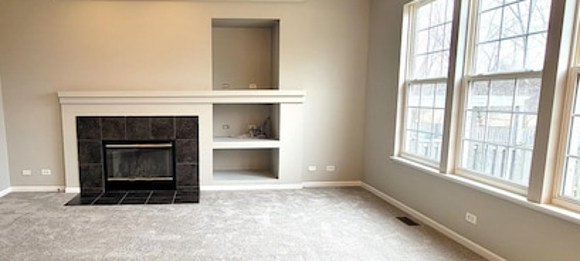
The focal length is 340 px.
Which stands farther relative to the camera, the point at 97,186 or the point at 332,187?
the point at 332,187

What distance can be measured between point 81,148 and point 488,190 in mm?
4553

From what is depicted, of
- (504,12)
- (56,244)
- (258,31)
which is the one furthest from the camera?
(258,31)

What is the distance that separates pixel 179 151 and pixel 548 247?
380 centimetres

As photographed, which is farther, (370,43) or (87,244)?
(370,43)

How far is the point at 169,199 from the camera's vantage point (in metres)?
4.19

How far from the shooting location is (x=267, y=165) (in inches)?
219

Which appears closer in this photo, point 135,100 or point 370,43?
point 135,100

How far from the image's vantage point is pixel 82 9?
4.18 meters

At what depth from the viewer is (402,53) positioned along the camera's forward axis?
177 inches

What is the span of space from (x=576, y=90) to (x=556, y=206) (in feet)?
2.58

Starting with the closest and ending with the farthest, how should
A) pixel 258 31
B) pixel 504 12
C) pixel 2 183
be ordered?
pixel 504 12
pixel 2 183
pixel 258 31

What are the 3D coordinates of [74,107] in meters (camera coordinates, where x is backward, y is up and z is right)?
(-4.16, 0.32, -2.89)

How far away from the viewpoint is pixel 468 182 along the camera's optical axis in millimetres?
3357

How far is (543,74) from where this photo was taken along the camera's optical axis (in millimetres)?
2760

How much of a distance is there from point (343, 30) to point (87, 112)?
3715 mm

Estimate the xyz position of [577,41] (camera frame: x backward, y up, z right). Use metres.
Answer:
(-2.63, 0.56, 1.80)

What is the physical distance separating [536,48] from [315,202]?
257 centimetres

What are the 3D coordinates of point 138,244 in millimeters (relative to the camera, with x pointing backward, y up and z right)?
(-2846, -1023, -1365)

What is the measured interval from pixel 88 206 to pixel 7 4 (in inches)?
112

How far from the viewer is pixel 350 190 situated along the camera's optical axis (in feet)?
16.6

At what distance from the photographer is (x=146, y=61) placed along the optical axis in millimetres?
4472

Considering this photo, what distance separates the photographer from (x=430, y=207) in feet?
12.7
